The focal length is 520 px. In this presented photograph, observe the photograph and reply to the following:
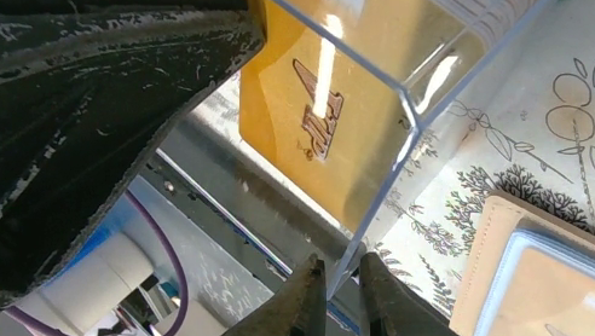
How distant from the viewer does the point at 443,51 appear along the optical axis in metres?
0.088

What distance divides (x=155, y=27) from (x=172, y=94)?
0.018 meters

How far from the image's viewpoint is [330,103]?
4.75 inches

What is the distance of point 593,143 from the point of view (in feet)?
0.418

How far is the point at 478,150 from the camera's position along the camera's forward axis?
0.520ft

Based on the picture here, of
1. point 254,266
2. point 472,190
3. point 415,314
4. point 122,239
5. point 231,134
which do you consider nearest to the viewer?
point 415,314

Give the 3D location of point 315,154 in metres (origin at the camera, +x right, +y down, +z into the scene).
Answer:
(0.005, -0.004, 0.141)

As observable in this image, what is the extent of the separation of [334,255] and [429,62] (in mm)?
207

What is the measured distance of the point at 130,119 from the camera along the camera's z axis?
0.115 m

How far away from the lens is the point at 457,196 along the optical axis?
180mm

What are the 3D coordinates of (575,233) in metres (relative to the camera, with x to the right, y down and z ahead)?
(0.081, 0.019, 0.144)

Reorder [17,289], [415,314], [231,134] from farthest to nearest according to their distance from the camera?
[231,134], [17,289], [415,314]

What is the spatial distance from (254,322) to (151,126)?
53mm

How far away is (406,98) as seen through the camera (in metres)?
0.101

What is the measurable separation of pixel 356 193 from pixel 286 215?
0.167m

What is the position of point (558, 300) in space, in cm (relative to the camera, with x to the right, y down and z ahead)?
(8.5, 4.3, 16.1)

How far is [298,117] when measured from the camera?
13.5 cm

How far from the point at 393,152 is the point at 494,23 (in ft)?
0.122

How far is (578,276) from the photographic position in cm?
14.8

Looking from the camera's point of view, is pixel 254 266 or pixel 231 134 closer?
pixel 231 134

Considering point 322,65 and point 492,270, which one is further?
point 492,270

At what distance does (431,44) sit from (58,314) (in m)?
0.690

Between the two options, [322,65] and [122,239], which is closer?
[322,65]
